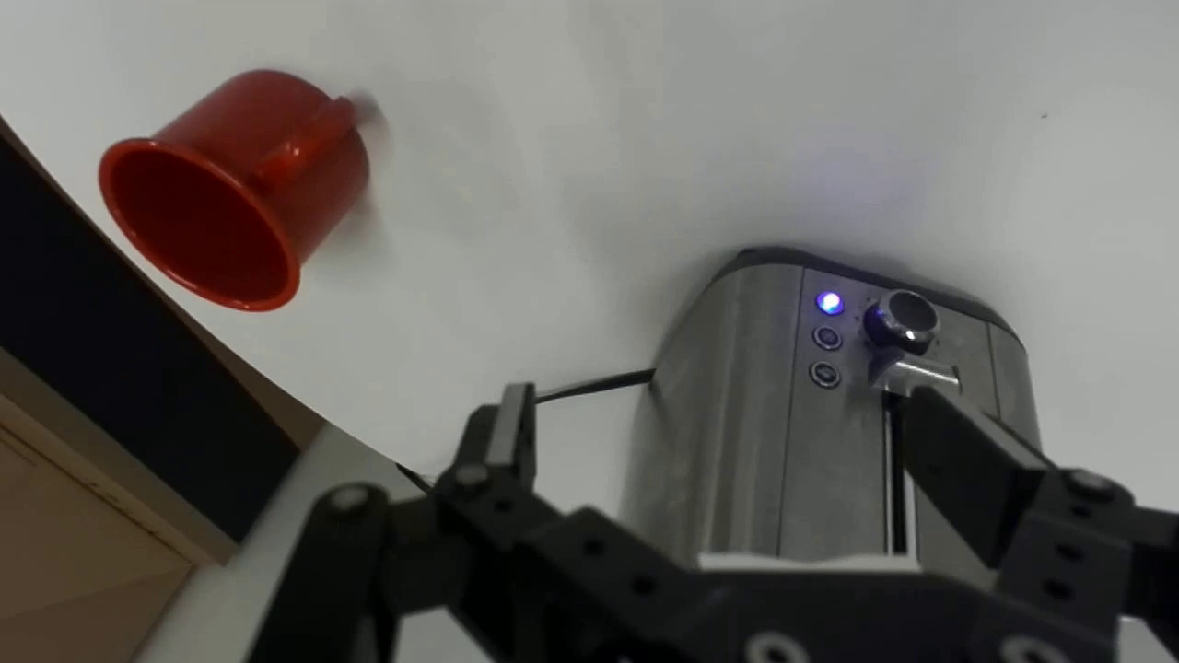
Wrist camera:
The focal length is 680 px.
(1) In the picture, if the dark knob slid a little to the left, would the sideways gap between the dark knob and the mug widen?
Solution: no
(2) To help a person at the camera spot the dark knob, should I tell them it's left or right of the mug?
Solution: right
(3) In top-left-origin pixel coordinates, is the y of the button @ (824, 376) minus the y of the mug negative or positive?
Solution: positive
